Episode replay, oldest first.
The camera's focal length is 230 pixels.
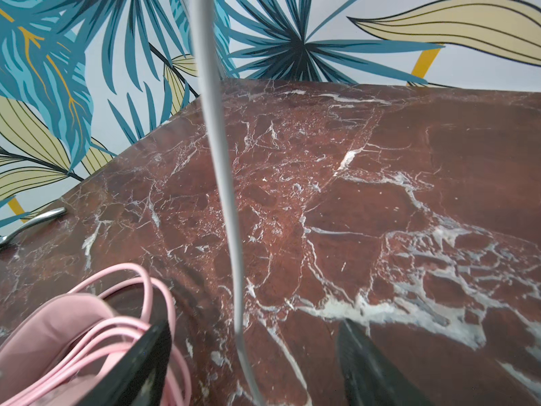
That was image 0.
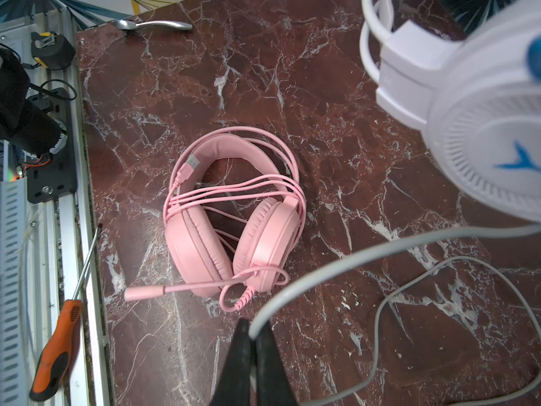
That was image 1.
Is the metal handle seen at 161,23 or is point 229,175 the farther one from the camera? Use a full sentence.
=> Comparing how far the metal handle seen at 161,23 and point 229,175 are from the camera, the farther is the metal handle seen at 161,23.
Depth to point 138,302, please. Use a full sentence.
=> In this image, the depth of point 138,302 is roughly 300 millimeters.
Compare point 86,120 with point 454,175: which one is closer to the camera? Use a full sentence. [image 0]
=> Out of point 86,120 and point 454,175, closest to the camera is point 454,175.
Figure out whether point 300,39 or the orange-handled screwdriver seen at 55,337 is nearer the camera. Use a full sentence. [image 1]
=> Between the orange-handled screwdriver seen at 55,337 and point 300,39, the one closer to the camera is the orange-handled screwdriver seen at 55,337.
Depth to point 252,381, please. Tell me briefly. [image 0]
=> Point 252,381 is at a depth of 162 millimeters.
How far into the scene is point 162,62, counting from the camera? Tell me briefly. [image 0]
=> Point 162,62 is at a depth of 563 millimeters.
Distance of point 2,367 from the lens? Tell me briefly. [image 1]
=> The range from the camera to point 2,367 is 266 millimeters.
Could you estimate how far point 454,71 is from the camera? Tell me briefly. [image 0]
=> The image puts point 454,71 at a depth of 324 millimeters.
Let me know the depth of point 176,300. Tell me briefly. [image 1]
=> In camera coordinates, point 176,300 has a depth of 303 millimeters.
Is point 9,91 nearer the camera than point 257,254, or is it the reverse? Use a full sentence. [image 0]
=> Out of point 9,91 and point 257,254, closest to the camera is point 257,254.
